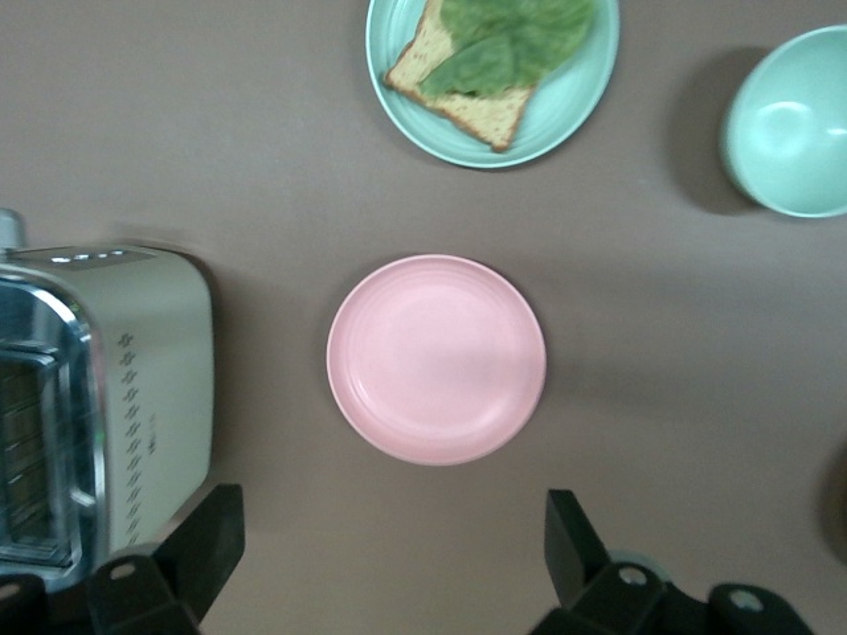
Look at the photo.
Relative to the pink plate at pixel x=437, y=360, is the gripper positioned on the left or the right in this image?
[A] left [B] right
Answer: A
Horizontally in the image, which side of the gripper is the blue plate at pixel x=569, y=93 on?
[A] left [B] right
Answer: B
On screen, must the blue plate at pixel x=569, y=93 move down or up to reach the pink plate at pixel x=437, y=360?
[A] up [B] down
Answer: B
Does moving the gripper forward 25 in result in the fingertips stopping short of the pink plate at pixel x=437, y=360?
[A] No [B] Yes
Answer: A
